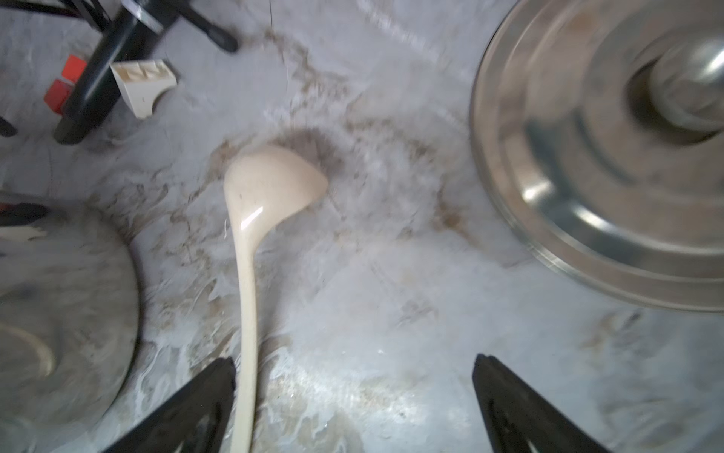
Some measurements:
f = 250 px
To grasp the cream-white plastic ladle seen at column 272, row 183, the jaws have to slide left.
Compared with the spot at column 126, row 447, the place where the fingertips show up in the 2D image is higher.
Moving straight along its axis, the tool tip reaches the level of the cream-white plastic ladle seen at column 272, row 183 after 121 mm.
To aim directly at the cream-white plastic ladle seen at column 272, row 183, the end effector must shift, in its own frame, up.
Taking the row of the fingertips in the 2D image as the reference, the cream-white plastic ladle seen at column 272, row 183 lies above it.
